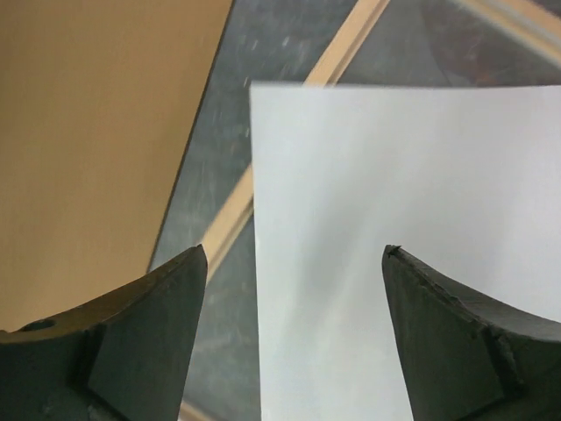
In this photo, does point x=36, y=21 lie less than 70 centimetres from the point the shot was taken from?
yes
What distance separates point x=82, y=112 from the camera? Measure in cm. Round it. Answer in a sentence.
Point x=82, y=112 sits 31 centimetres from the camera.
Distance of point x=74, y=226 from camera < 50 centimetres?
yes
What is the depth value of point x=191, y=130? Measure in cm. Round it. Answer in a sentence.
The scene depth at point x=191, y=130 is 31 centimetres.
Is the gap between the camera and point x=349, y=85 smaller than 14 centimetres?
no
